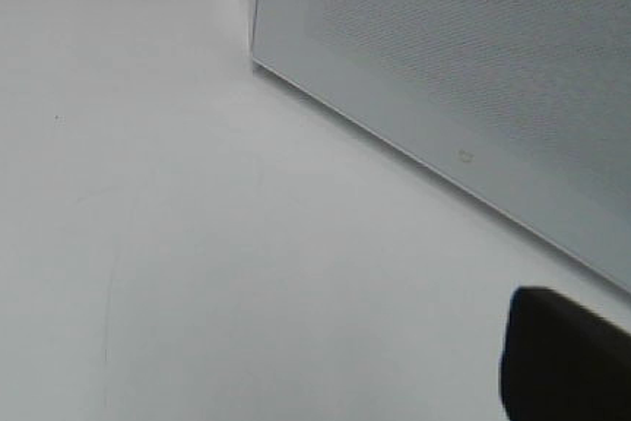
Operator: For alignment with the white microwave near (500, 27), how should the TCP move sideways and vertically in the tool frame?
(A) right: 0.14 metres, up: 0.02 metres
(B) left: 0.14 metres, up: 0.02 metres
(C) left: 0.14 metres, down: 0.02 metres
(D) right: 0.14 metres, down: 0.02 metres
Robot: A
Operator: Along the gripper's pointing direction, how far is the fingertip plane from the white microwave?
(A) 0.27 metres
(B) 0.47 metres
Robot: A
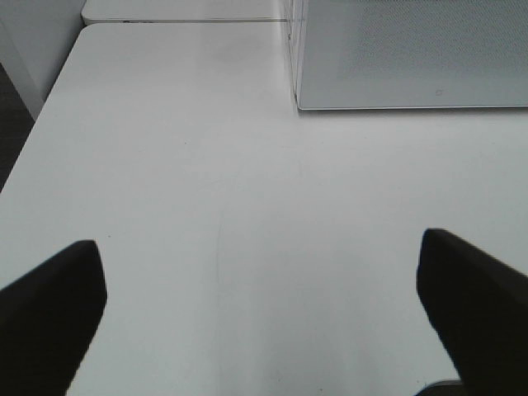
Operator: For alignment with the white microwave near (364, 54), how should the TCP move sideways and vertically in the tool frame?
(A) left: 0.12 metres, up: 0.04 metres
(B) right: 0.12 metres, down: 0.04 metres
(C) left: 0.12 metres, down: 0.04 metres
(D) right: 0.12 metres, up: 0.04 metres
Robot: D
Operator: Along the gripper's pointing direction, how far is the fingertip plane from the white microwave?
(A) 0.38 metres
(B) 0.20 metres
Robot: A
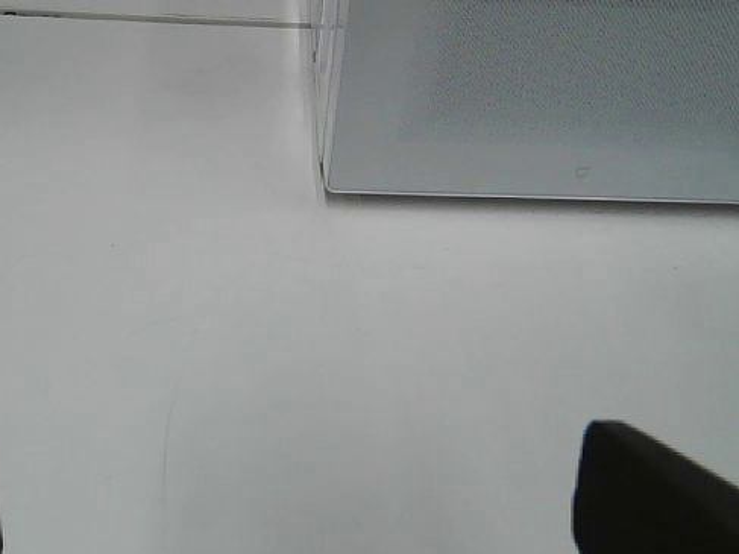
Operator: For alignment with the white microwave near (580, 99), how should the TCP move sideways and vertically in the tool frame?
(A) left: 0.19 metres, down: 0.04 metres
(B) right: 0.19 metres, up: 0.04 metres
(C) left: 0.19 metres, up: 0.04 metres
(D) right: 0.19 metres, down: 0.04 metres
Robot: B
Operator: Along the gripper's pointing direction, how far is the fingertip plane from the white microwave?
(A) 0.18 metres
(B) 0.04 metres
(C) 0.38 metres
(D) 0.08 metres
Robot: C
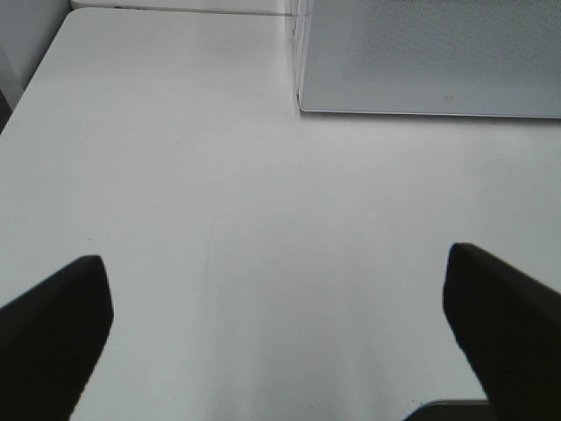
Operator: For alignment with the white microwave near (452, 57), how should the TCP move sideways and vertically in the tool frame?
(A) left: 0.19 metres, down: 0.04 metres
(B) right: 0.19 metres, down: 0.04 metres
(C) left: 0.19 metres, up: 0.04 metres
(D) right: 0.19 metres, up: 0.04 metres
Robot: D
Operator: Along the gripper's pointing direction, how far is the fingertip plane from the white microwave?
(A) 0.56 metres
(B) 0.26 metres
(C) 0.38 metres
(D) 0.82 metres
Robot: C
